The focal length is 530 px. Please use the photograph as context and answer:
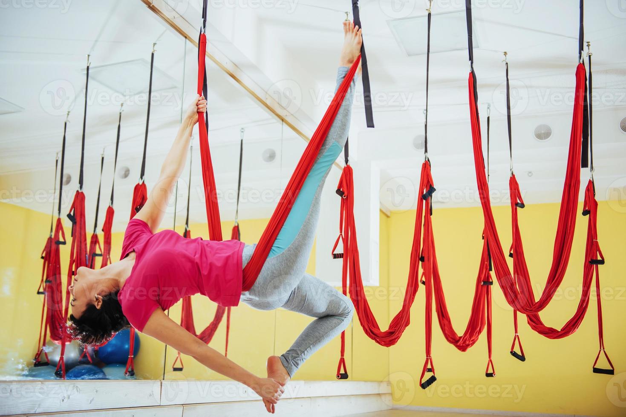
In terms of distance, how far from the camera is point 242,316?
370cm

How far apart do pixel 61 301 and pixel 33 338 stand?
186 millimetres

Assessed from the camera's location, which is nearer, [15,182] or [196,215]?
[15,182]

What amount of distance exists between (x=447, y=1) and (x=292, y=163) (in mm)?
1789

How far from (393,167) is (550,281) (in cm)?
284

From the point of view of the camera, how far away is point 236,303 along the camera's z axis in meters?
1.63

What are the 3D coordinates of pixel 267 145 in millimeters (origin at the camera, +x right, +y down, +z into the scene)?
(-362, -499, 4211)

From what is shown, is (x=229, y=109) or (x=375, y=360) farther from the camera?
(x=375, y=360)

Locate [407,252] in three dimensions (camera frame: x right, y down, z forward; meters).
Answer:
(1.22, 0.58, 6.89)

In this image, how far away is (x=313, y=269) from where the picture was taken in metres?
5.12

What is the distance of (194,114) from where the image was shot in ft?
7.32

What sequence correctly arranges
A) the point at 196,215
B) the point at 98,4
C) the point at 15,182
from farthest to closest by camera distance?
1. the point at 196,215
2. the point at 98,4
3. the point at 15,182

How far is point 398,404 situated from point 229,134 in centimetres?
426

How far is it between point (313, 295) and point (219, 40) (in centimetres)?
202

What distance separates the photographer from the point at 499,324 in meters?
6.15

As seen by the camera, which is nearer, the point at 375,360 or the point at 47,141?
the point at 47,141

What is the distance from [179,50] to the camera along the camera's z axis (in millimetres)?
3098

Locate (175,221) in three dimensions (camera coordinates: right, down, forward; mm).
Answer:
(-795, 73, 3066)

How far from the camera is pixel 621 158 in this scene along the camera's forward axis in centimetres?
490

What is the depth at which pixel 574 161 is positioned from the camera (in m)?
2.57

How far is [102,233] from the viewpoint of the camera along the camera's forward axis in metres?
2.56

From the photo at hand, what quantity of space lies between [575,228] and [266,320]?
3.93m

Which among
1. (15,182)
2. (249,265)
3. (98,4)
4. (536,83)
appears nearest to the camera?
(249,265)
